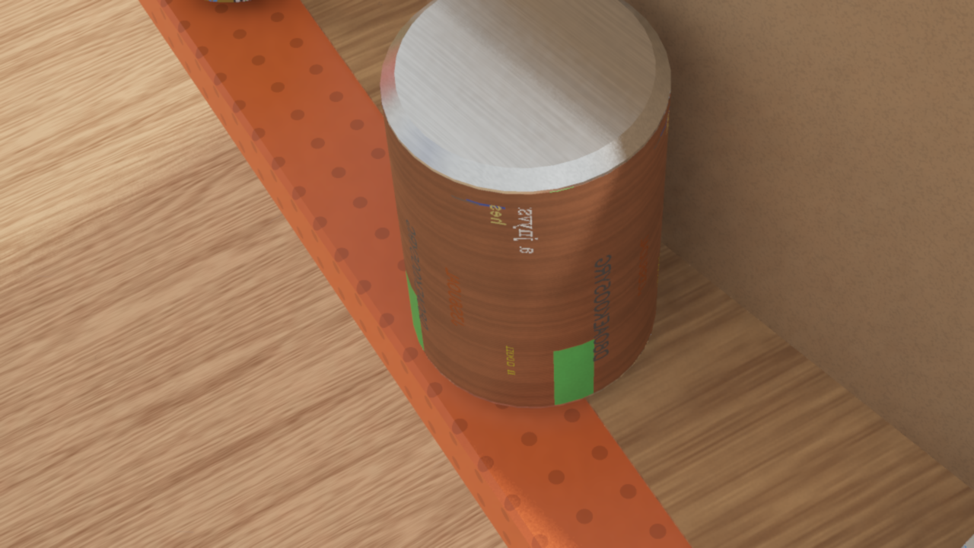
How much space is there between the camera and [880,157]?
1.353 ft

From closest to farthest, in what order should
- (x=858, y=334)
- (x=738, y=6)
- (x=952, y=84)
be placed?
(x=952, y=84) < (x=738, y=6) < (x=858, y=334)

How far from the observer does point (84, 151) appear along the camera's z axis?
1.686 meters

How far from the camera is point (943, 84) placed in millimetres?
378

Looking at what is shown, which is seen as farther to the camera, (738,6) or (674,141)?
(674,141)

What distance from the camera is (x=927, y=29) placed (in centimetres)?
37.1

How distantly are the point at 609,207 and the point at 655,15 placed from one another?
63 mm

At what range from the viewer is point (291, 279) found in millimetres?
1583

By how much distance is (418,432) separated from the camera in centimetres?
148.1

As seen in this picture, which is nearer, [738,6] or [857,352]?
[738,6]

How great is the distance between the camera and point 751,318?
50.8cm

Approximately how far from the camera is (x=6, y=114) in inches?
67.70

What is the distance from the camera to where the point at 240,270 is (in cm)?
159.2

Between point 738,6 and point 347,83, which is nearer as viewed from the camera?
point 738,6

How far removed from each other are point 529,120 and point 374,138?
6.01 inches

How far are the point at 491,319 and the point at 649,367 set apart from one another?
68mm

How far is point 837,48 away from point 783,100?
32mm

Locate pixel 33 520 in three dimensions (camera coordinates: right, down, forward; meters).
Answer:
(-0.391, 0.212, 1.447)

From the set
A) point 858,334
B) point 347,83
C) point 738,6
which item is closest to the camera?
point 738,6

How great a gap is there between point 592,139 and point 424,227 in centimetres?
5.5

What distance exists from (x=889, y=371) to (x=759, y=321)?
0.051 meters

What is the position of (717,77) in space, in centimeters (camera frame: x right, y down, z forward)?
(6.1, -5.2, 44.6)

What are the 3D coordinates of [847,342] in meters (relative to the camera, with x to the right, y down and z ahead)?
(0.102, 0.020, 0.476)
